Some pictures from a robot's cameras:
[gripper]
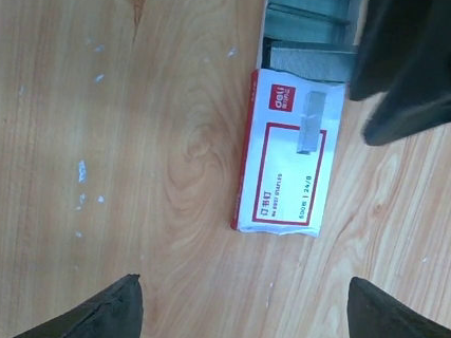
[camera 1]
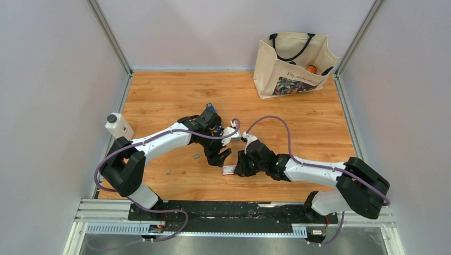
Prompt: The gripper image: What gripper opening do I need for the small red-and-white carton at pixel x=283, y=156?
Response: Roughly 38 millimetres.

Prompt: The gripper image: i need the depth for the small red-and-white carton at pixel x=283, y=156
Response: Roughly 192 millimetres.

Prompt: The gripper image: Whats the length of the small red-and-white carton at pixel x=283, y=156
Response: Roughly 66 millimetres.

